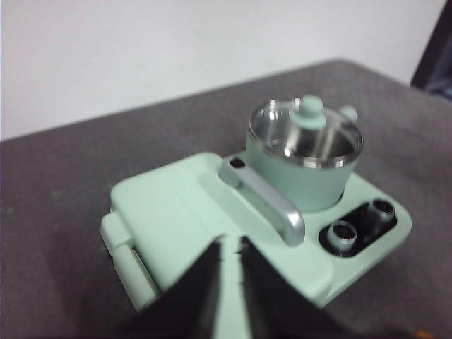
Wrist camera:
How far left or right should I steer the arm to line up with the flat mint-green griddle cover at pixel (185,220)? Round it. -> Should be 5 centimeters to the left.
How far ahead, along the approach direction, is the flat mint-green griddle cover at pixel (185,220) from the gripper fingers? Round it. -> 23 centimeters ahead.
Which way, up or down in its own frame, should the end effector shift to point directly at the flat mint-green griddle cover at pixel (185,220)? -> The gripper should go down.
